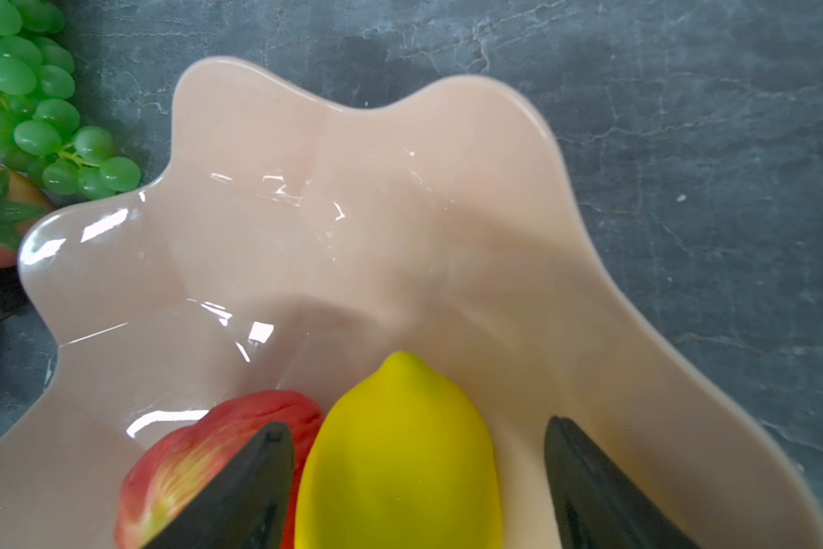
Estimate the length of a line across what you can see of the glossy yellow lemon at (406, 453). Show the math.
Actual span ≈ 5.5 cm
Opposite edges: (310, 453), (493, 453)
Span in the image = 493 - 310 = 183 px
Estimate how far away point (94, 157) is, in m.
0.201
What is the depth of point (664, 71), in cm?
13.7
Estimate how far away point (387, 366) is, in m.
0.113
